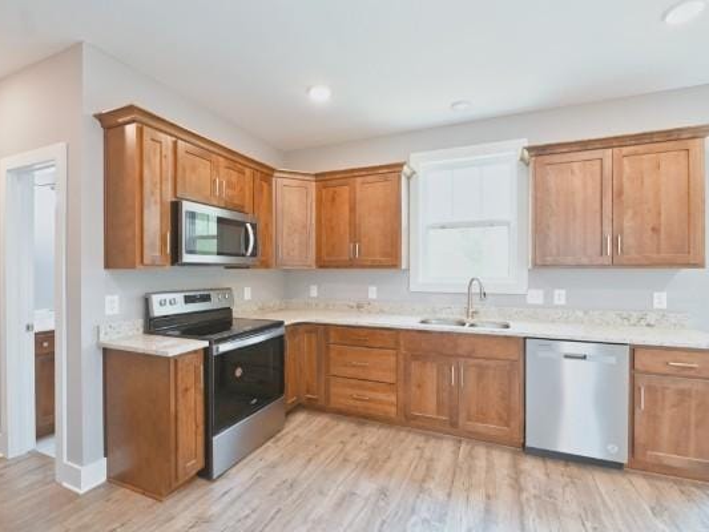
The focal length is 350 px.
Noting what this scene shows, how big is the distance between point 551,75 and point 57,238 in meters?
3.57

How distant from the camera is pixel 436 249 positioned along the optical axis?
3.62m

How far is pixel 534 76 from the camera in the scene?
8.48 ft

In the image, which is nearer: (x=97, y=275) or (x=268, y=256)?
(x=97, y=275)

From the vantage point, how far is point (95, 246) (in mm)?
2311

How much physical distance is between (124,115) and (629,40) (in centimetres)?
315

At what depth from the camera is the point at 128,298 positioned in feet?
8.19

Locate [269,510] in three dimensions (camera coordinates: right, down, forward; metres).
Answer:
(-0.49, 1.40, 2.05)

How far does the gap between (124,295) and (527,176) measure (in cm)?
338

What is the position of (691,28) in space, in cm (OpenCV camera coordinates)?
(199, -140, 204)

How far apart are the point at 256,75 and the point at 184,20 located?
0.64 m

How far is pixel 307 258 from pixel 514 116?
2400mm

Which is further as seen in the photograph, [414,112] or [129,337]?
[414,112]

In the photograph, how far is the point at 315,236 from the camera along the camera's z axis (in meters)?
3.77

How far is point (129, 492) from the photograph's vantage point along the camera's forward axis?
2218 millimetres

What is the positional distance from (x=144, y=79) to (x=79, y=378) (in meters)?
2.12

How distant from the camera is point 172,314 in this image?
8.90ft

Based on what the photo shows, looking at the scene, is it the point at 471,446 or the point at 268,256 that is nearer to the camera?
the point at 471,446

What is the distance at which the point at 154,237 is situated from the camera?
232 centimetres

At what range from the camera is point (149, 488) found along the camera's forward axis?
2175 mm

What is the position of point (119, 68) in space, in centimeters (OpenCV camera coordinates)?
(-161, -136, 248)

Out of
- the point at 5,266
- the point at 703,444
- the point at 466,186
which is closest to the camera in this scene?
the point at 703,444

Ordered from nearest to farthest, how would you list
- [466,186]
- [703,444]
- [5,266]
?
1. [703,444]
2. [5,266]
3. [466,186]
